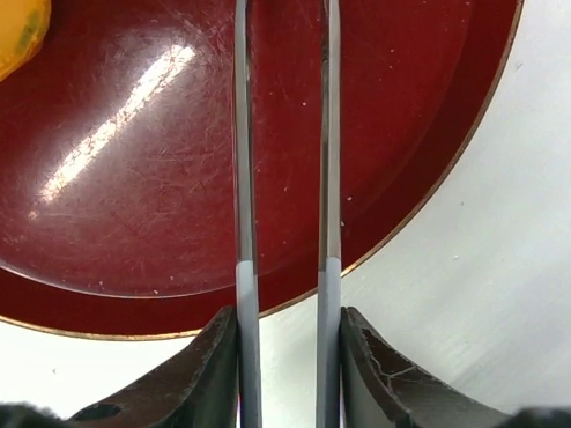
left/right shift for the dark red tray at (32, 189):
left: 0.110 metres
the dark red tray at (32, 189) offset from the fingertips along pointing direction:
0.075 metres
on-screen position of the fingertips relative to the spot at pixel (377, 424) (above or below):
above
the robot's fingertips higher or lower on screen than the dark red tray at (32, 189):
lower
